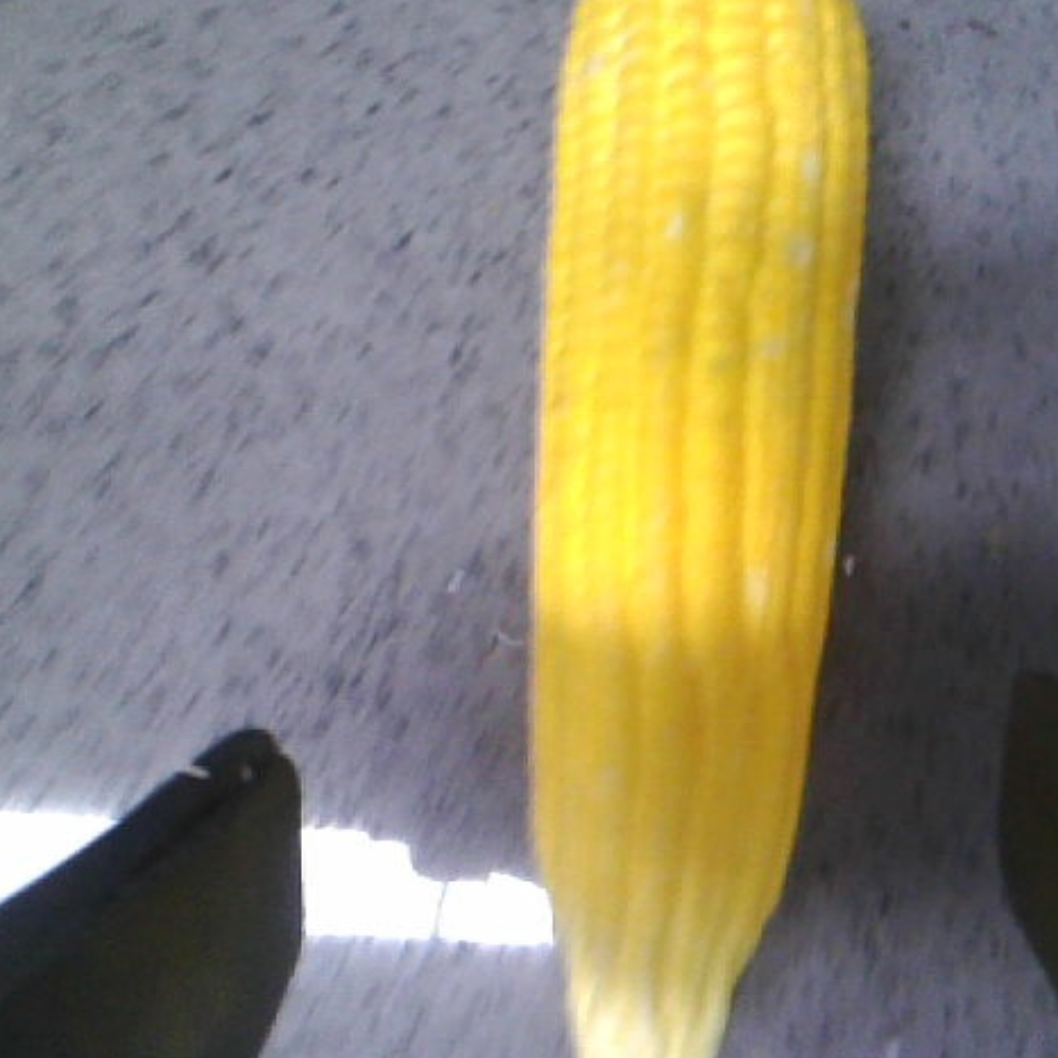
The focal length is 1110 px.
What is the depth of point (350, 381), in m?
0.21
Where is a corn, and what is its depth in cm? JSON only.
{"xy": [703, 272], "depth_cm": 16.2}
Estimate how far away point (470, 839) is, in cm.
19.7
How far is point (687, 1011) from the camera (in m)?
0.16
